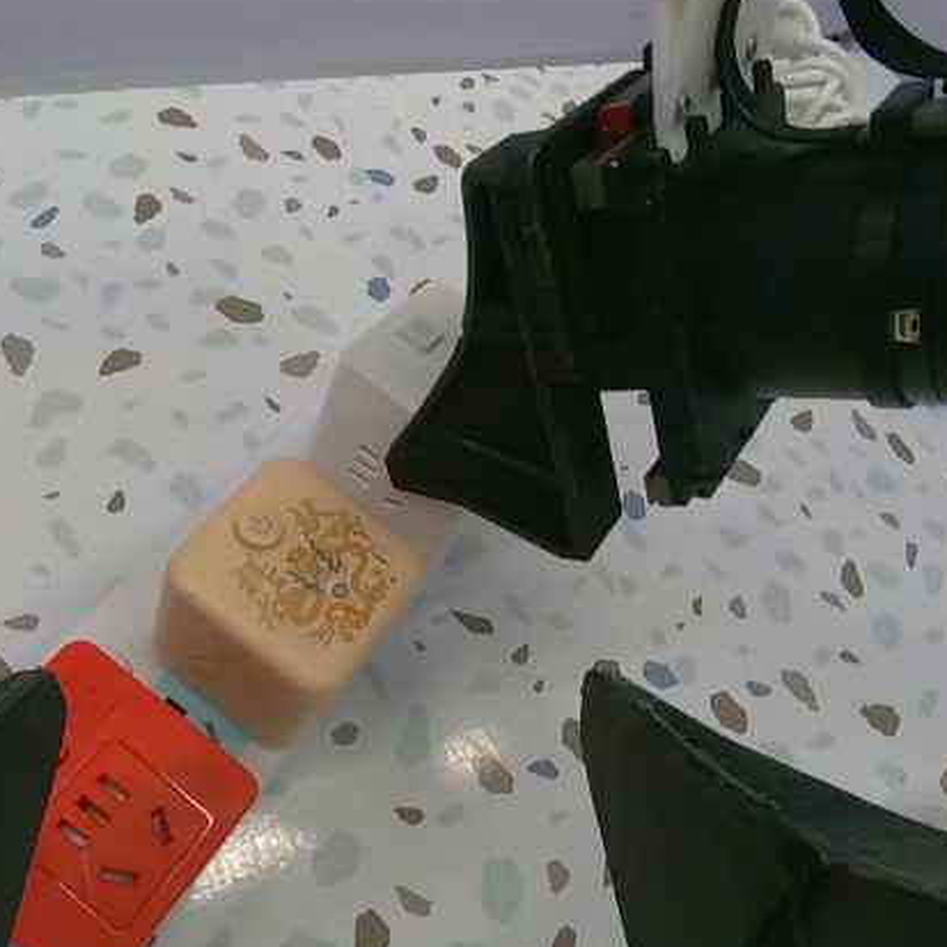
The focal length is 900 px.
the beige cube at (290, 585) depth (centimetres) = 23.8
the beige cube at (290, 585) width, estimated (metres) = 0.056
